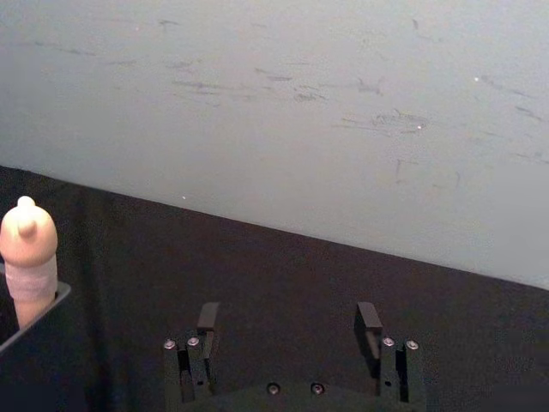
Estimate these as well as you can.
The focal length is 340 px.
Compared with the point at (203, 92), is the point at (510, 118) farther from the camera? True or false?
False.
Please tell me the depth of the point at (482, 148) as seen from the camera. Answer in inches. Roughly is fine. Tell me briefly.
Estimated at 13 inches.
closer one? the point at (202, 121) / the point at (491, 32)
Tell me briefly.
Closer: the point at (491, 32)
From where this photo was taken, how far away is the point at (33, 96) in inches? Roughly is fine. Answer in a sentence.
I'd say 17 inches.
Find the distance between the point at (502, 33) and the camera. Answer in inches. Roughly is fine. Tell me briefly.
Maybe 11 inches.
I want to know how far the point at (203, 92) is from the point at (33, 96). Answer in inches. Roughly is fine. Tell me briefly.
Around 10 inches.
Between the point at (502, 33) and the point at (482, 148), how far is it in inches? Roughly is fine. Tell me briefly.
4 inches
